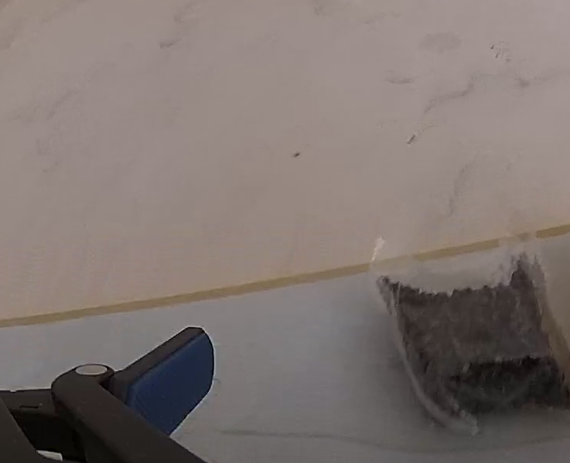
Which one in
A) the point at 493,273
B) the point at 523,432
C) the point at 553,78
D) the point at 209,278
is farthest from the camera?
the point at 553,78

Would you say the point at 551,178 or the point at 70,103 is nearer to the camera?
the point at 551,178

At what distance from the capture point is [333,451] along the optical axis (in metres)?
0.167

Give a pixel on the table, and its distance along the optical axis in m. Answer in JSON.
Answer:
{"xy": [329, 82], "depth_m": 0.279}

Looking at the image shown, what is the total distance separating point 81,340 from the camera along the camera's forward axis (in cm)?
20.6

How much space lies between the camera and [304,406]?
17.8cm

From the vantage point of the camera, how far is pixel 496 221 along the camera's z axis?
0.210 meters

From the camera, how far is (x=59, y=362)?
201 mm

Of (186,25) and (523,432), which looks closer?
(523,432)

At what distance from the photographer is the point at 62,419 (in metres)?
0.093

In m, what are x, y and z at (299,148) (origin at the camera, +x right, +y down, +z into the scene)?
(0.006, -0.036, 0.252)

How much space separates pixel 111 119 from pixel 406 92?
150 mm

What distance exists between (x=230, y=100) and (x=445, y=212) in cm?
12.3

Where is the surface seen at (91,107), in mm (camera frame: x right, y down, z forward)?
(-107, -65, 298)

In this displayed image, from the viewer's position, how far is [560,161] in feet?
0.734

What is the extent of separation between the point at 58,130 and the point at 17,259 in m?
0.084

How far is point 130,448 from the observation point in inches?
3.11

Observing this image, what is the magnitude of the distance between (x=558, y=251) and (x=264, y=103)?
0.502 ft
